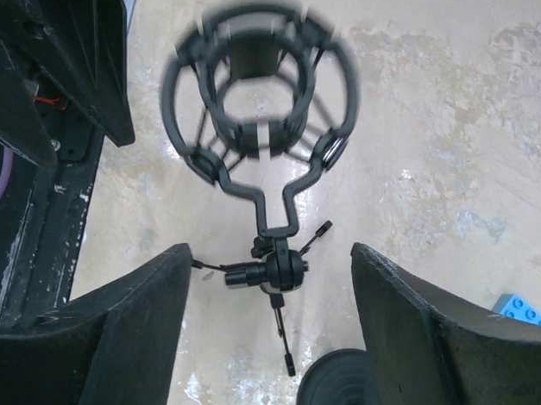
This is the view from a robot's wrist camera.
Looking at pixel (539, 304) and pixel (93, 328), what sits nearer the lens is pixel (93, 328).
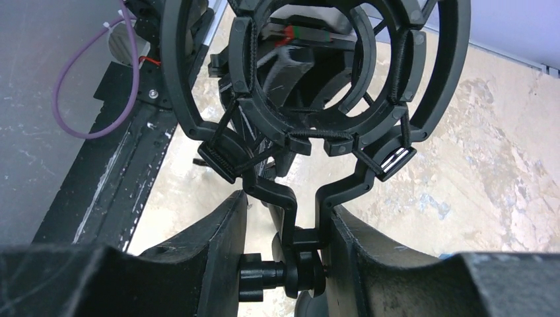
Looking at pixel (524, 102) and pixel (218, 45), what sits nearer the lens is pixel (218, 45).
